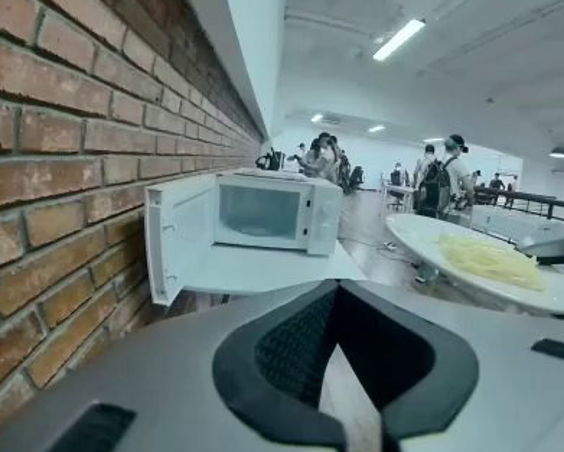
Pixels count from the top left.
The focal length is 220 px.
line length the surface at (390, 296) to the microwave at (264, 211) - 3.0 ft
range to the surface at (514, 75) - 6.0 ft
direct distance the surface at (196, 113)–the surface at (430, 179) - 6.7 ft
